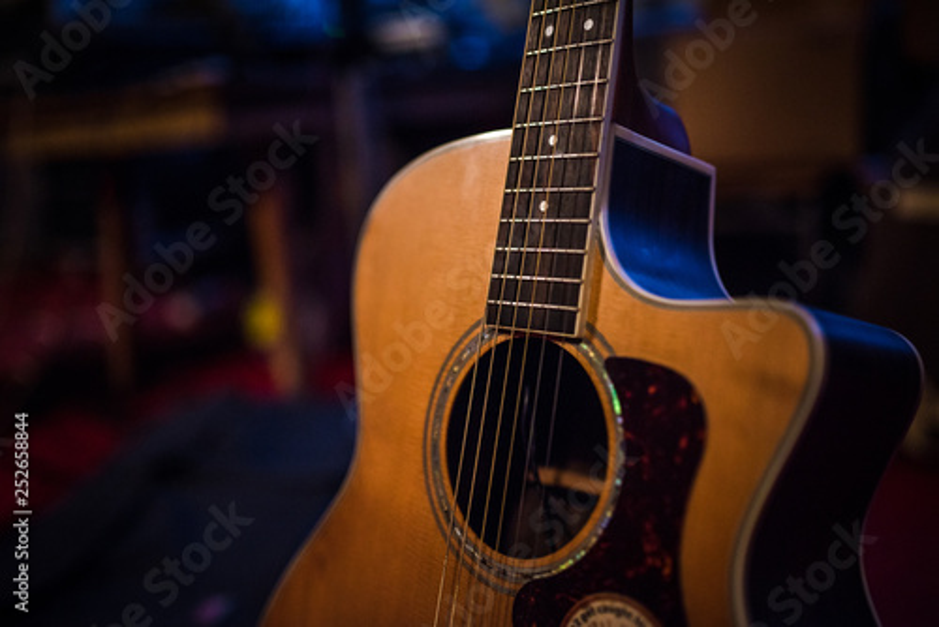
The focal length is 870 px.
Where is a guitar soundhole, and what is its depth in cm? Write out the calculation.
Pixel: (526, 447)
Opposite edges: (526, 558), (528, 338)
Size in pixels = sqrt((528 - 526)^2 + (558 - 338)^2) = 220 px
Physical size: about 11.0 cm
Distance = focal length * physical size / size in pixels = 870 * 11.0 / 220 = 43.5 cm
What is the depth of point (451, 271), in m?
0.448
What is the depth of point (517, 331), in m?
0.407
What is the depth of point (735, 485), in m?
0.332
